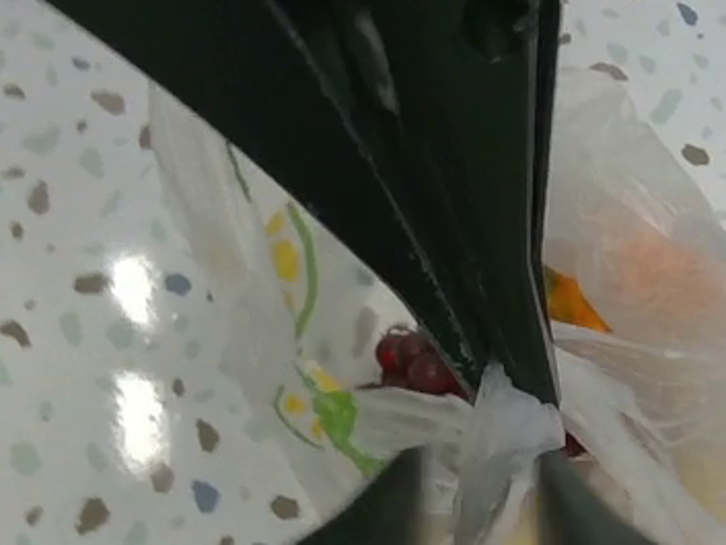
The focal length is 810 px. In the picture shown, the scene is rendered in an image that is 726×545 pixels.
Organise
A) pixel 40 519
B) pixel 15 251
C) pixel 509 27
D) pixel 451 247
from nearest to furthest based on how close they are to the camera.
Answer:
pixel 509 27, pixel 451 247, pixel 40 519, pixel 15 251

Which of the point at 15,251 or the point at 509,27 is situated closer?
the point at 509,27

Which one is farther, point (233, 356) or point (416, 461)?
point (233, 356)

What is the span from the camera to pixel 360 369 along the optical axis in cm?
45.0

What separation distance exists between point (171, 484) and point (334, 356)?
0.356 ft

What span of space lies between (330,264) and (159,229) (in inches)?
3.93

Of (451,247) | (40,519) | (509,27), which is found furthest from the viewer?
(40,519)

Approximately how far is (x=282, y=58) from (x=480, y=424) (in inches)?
2.74

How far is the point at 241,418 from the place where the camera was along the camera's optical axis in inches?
17.61

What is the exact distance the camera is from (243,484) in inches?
17.06

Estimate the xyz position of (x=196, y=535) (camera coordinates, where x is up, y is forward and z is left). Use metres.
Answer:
(-0.137, 0.423, 0.086)

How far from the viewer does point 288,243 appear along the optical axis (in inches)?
18.89

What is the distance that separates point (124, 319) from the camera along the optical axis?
1.541 ft

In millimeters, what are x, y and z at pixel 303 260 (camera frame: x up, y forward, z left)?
(6, 476, 33)

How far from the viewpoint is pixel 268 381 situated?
45.5 cm

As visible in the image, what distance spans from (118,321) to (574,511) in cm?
39.9

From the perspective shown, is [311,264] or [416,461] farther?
[311,264]

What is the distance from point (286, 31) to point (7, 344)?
1.375 feet

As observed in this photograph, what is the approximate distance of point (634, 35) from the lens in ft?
1.786

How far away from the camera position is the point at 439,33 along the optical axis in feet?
0.311

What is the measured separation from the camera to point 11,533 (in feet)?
1.397

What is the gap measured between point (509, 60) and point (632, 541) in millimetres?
60

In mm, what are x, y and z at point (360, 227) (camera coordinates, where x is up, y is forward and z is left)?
(6, 117, 0)
